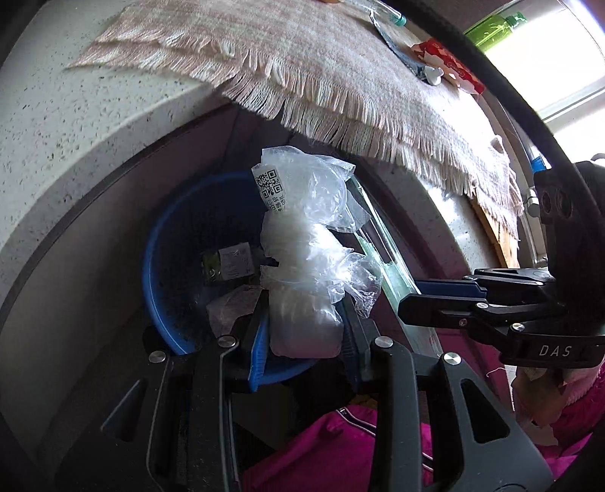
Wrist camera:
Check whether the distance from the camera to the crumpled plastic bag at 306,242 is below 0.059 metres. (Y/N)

N

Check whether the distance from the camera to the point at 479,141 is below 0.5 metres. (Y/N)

Y

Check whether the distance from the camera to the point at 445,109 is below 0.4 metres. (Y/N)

Y

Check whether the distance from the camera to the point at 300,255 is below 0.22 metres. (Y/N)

Y

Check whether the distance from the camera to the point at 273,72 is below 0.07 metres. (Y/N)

N

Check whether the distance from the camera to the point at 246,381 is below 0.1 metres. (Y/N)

Y

